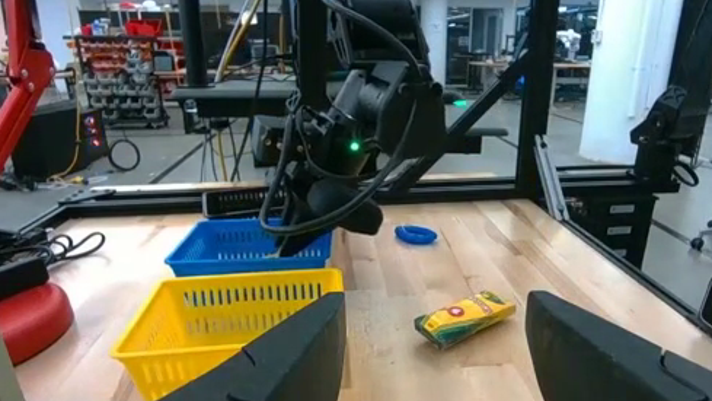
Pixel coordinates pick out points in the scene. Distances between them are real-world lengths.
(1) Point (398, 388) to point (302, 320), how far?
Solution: approximately 287 mm
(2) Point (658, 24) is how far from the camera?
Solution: approximately 3085 mm
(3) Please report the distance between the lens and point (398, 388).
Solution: approximately 345 mm
